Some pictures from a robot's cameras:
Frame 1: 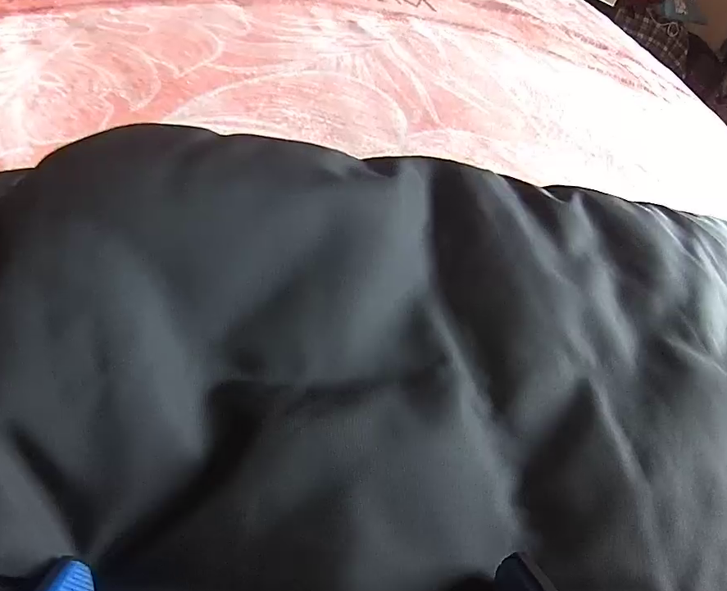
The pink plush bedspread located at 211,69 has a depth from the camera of 10.4 inches.
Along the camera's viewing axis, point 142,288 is 4.8 inches out.
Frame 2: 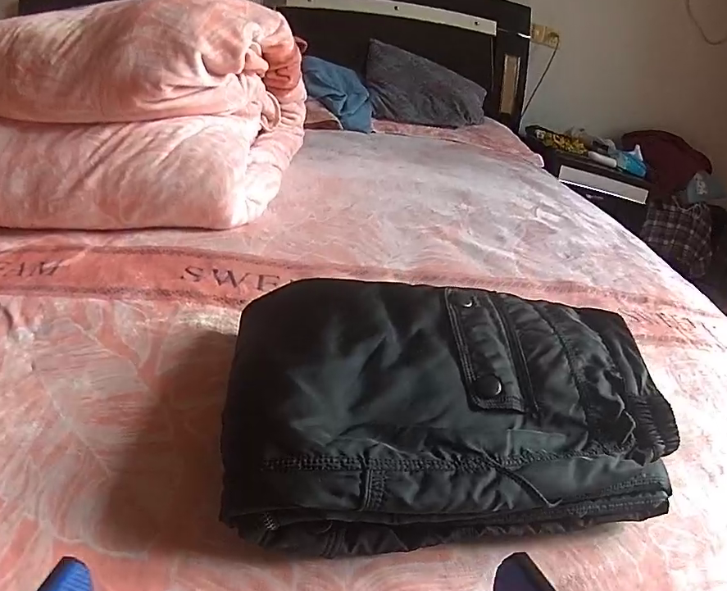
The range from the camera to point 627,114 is 77.8 inches.
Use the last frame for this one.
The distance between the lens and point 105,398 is 14.5 inches.
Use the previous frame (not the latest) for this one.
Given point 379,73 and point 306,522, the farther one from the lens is point 379,73.
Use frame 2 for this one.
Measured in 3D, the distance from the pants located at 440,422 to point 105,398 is 10.5 inches.
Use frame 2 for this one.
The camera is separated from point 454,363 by 13.7 inches.
